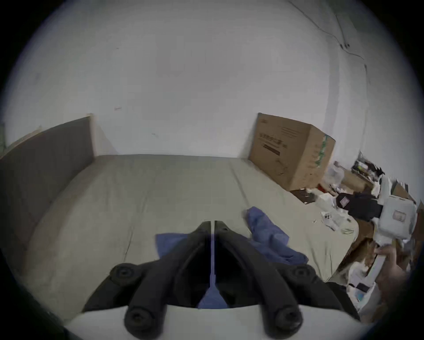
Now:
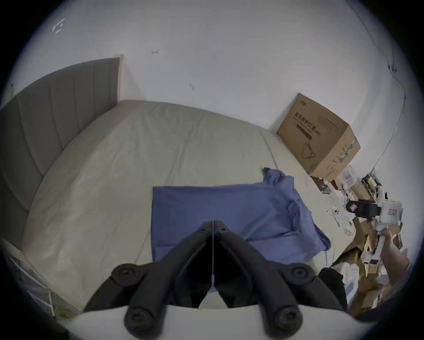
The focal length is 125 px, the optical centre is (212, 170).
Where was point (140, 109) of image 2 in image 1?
[113, 163]
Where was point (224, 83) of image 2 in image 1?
[184, 126]
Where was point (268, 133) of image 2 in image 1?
[238, 162]
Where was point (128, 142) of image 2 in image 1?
[101, 195]
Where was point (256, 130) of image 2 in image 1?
[225, 162]
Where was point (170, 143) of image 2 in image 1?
[136, 194]
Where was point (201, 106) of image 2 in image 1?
[168, 152]
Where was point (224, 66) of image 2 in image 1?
[181, 110]
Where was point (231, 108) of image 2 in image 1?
[196, 147]
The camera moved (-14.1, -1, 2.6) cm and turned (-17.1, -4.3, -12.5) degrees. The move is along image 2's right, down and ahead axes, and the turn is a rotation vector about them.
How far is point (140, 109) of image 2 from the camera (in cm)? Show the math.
Same point in image 1: (113, 163)
Lens distortion: too large to triangulate
Estimated depth ~ 70.1 cm
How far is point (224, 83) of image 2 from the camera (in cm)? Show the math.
Same point in image 1: (184, 126)
Lens distortion: too large to triangulate
Estimated depth ~ 81.6 cm
